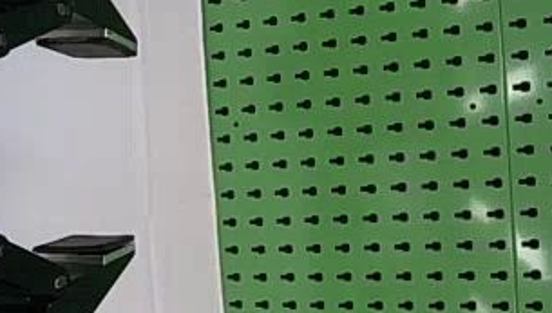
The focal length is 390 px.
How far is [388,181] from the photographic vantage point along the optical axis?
636 millimetres

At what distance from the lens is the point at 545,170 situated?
0.55m

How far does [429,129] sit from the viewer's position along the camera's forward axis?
0.61m

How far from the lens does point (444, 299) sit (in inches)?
24.51

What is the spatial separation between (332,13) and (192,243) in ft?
1.40

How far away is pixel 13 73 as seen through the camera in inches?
13.27

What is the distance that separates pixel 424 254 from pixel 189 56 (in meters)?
0.51

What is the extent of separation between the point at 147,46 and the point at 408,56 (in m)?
0.38

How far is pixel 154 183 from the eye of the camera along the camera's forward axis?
1.763 feet

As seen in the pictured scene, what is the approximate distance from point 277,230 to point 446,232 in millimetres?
284

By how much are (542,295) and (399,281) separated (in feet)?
0.70

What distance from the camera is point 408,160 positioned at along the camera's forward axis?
2.038 ft

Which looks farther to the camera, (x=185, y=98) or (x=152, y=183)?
(x=185, y=98)

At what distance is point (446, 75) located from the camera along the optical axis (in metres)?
0.58

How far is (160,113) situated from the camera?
56.0 cm

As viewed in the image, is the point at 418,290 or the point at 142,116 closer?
the point at 142,116

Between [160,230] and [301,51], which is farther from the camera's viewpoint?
[301,51]

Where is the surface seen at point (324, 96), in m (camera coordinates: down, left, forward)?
(-0.100, -0.082, 0.649)

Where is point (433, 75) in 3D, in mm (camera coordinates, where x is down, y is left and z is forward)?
(-125, -242, 582)

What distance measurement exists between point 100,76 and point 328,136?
1.177 ft

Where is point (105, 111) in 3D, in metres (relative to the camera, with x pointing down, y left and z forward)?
(-0.051, 0.189, 0.447)
